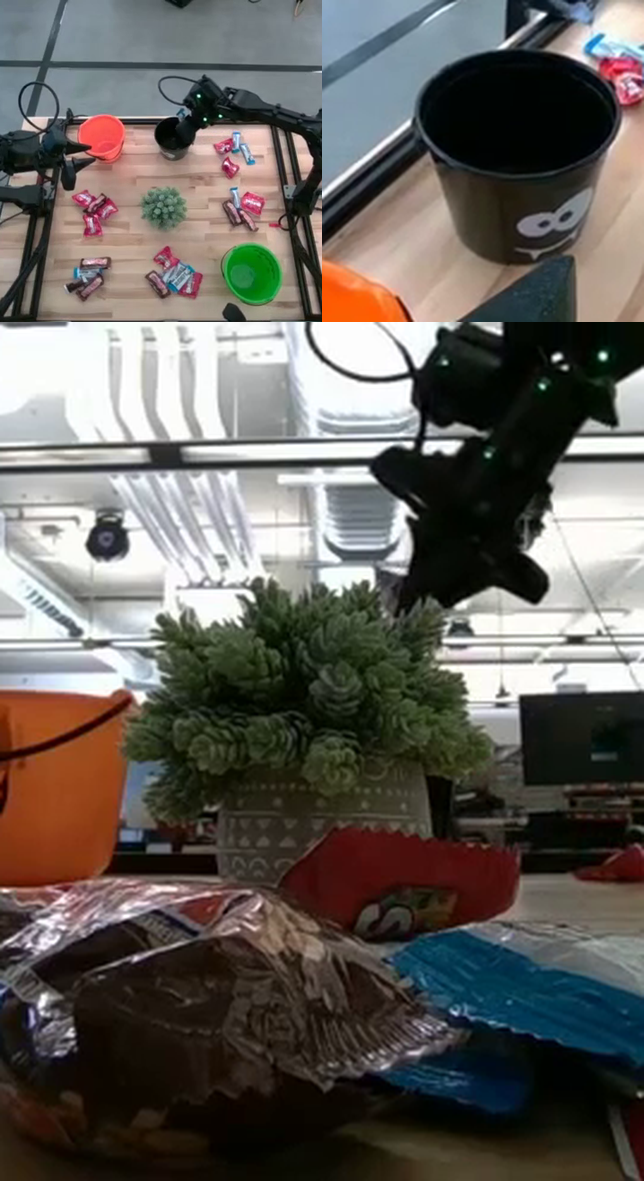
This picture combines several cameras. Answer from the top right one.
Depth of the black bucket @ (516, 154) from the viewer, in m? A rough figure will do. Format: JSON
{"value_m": 0.55}
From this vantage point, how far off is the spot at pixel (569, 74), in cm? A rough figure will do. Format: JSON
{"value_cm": 49}
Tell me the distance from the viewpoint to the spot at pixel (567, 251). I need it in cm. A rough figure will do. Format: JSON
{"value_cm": 50}
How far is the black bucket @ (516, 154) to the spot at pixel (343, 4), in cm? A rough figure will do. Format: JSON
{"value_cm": 204}
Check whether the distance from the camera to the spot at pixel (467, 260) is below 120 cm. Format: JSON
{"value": true}
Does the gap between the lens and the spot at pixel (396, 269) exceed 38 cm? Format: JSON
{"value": true}
